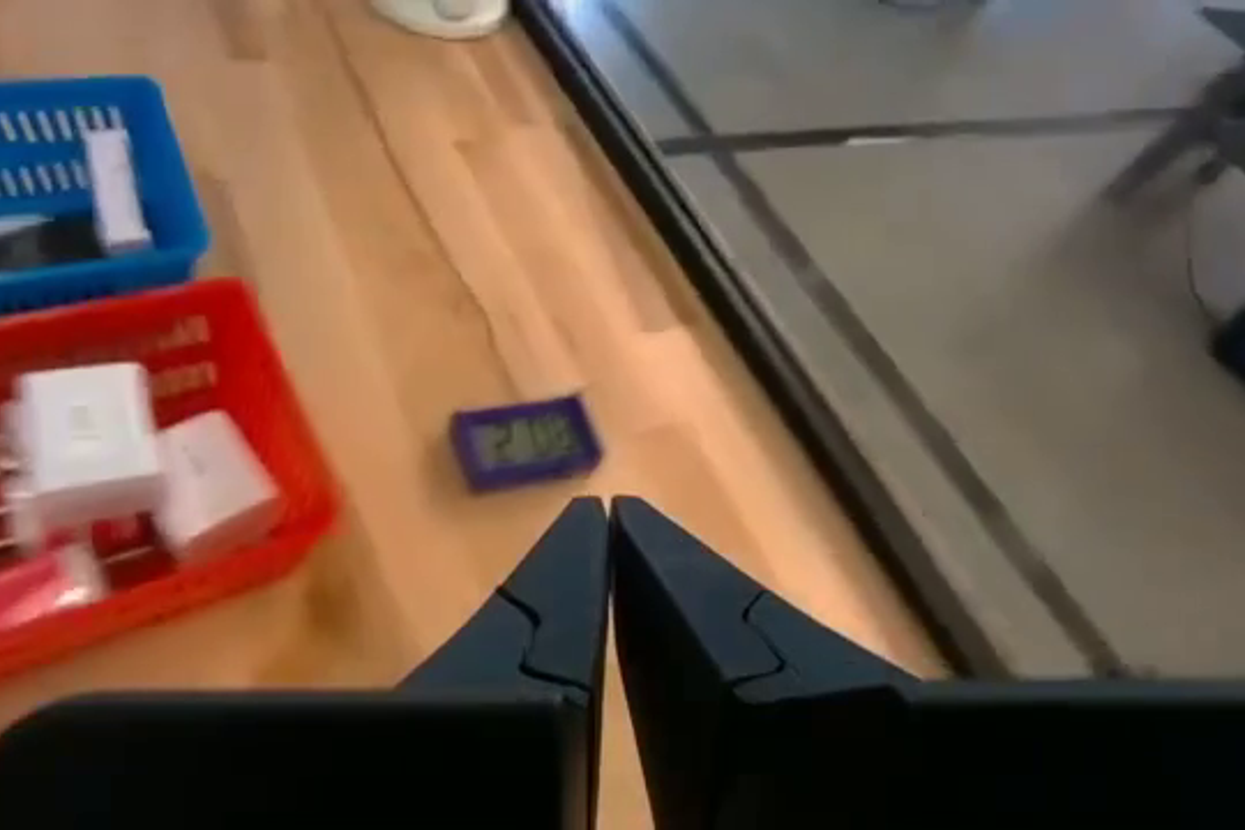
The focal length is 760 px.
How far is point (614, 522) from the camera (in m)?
0.095
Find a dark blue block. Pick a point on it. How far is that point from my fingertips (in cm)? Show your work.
Where the fingertips would meet: pixel (622, 537), depth ~ 10.9 cm
Dark blue block: pixel (524, 439), depth ~ 33.4 cm
Ahead = object depth - fingertip depth = 33.4 - 10.9 = 22.5 cm
Right of the fingertips ~ -2.1 cm
Down from the fingertips ~ -0.5 cm
Distance = sqrt(ahead**2 + right**2 + down**2) = sqrt(22.5**2 + (-2.1)**2 + (-0.5)**2) = 22.6 cm
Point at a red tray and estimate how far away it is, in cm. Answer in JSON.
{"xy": [254, 346], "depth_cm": 28.3}
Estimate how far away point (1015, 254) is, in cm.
206.0
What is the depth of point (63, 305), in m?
0.260
